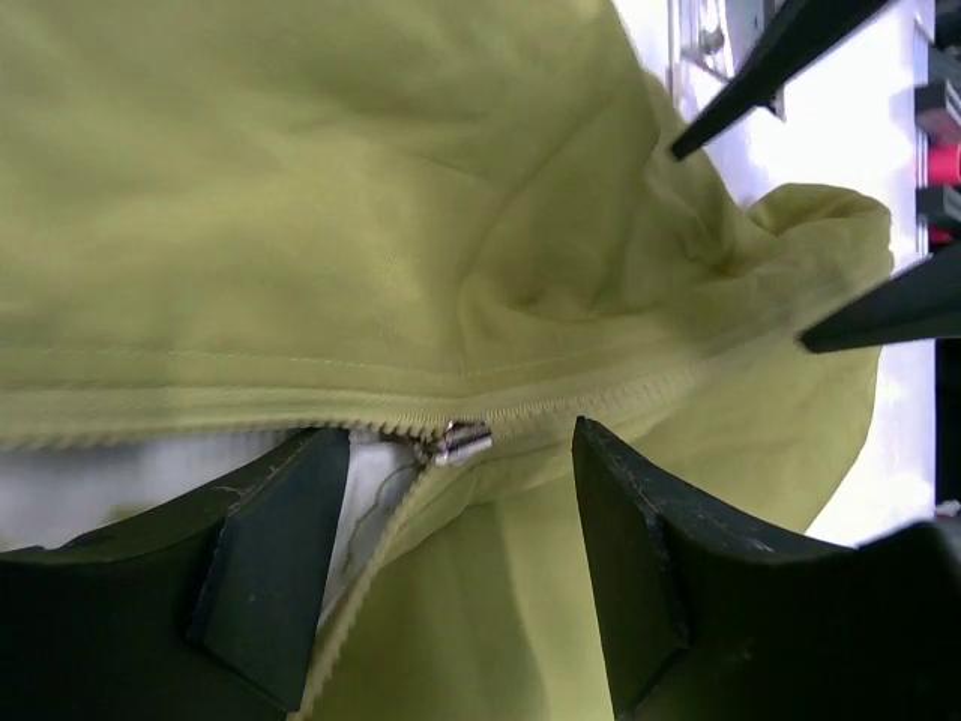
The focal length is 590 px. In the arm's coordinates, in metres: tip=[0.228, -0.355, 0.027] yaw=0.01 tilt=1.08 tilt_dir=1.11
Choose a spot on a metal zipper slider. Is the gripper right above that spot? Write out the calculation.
Metal zipper slider: at (460, 440)
Spot straight below the gripper: (459, 434)
Gap right in the image ~ 0.000 m
Gap up in the image ~ -0.001 m
Image right, in the arm's axes = (cos(yaw), sin(yaw)) = (cos(0.01), sin(0.01)) = (1.000, 0.010)
Image up, in the arm's axes = (-sin(yaw), cos(yaw)) = (-0.010, 1.000)
Move = gap right * image right + gap up * image up = 0.000 * (1.000, 0.010) + (-0.001) * (-0.010, 1.000) = (0.000, -0.001) m
New position = tip + move = (0.228, -0.355) + (0.000, -0.001) = (0.228, -0.356) m
Length of the move = sqrt(0.000**2 + (-0.001)**2) = 0.001 m
Lined up (within 0.02 m)? 0.001 < 0.02, so yes
